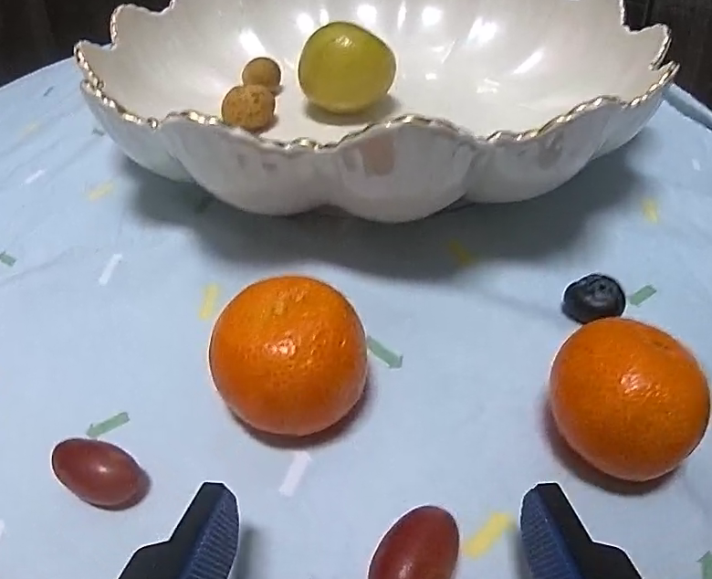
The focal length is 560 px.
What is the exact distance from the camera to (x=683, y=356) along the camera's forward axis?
12.9 cm

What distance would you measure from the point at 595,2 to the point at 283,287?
0.261 metres

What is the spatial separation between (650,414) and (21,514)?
17.5 cm

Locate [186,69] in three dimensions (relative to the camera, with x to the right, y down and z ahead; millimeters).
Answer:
(-98, -129, 298)

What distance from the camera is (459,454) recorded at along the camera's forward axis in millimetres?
148

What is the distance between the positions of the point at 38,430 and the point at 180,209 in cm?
11.3

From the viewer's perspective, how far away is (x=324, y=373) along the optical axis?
140 mm

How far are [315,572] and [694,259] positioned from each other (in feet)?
0.620

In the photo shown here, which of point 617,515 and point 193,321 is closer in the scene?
point 617,515

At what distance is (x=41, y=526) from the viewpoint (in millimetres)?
132

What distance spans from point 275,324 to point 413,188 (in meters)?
0.061

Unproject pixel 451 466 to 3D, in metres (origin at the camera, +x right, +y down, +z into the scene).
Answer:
(0.026, 0.048, 0.145)

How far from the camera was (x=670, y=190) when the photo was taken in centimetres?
23.8

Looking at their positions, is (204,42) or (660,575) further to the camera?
(204,42)

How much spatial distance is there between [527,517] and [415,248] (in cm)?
11.9

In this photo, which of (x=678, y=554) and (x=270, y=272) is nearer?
(x=678, y=554)

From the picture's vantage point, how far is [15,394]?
167 mm

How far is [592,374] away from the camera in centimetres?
12.7

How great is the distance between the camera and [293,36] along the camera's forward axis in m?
0.340

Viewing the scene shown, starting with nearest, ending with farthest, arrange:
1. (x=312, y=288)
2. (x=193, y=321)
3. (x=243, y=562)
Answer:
(x=243, y=562) < (x=312, y=288) < (x=193, y=321)

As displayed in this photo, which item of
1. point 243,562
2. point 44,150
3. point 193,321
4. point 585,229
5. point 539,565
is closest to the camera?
point 539,565

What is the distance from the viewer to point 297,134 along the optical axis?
0.268m

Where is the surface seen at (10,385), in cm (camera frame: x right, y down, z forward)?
(-12.3, 3.1, 16.9)
